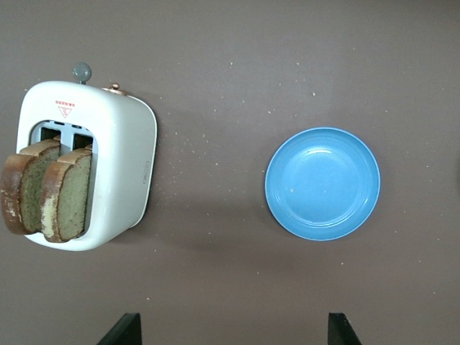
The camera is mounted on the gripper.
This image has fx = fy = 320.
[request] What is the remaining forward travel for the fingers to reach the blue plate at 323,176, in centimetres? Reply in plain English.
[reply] The approach-axis offset between the TCP and the blue plate at 323,176 is 40.5cm.
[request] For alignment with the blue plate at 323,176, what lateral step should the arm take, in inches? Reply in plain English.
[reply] The TCP must translate sideways to align with the blue plate at 323,176, by 5.1in to the right.
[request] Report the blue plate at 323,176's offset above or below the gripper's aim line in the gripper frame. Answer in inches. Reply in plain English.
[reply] The TCP, moving up or down in the tool frame to center on the blue plate at 323,176, needs to go 2.7in up.
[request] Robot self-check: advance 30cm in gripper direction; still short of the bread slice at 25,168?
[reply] no
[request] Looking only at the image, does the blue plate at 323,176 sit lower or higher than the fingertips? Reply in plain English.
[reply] The blue plate at 323,176 is higher in the image.
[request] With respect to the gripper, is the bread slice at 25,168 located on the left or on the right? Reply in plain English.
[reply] The lateral correction needed for the bread slice at 25,168 is to the left.
